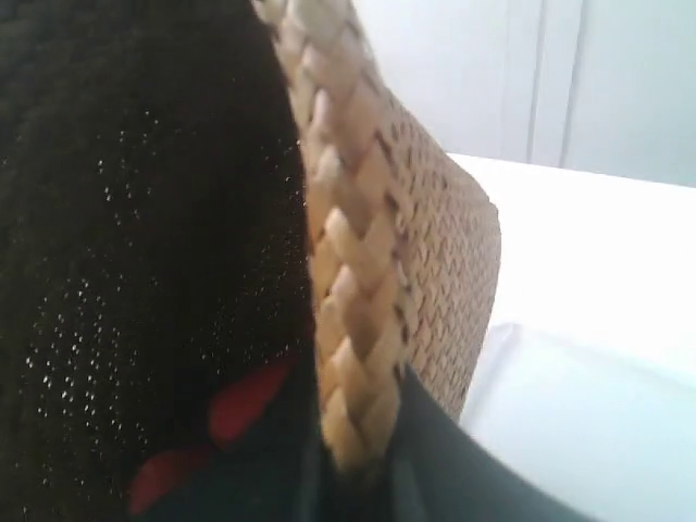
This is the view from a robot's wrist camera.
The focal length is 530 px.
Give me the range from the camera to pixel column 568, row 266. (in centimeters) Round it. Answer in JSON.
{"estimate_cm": 53}
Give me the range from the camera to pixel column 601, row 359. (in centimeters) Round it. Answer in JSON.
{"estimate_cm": 44}
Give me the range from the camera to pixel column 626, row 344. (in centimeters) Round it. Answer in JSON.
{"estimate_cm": 45}
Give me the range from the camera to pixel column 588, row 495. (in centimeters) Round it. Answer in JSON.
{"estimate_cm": 36}
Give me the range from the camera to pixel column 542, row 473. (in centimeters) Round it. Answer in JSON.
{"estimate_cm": 38}
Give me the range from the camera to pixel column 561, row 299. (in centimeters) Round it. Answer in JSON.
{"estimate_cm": 49}
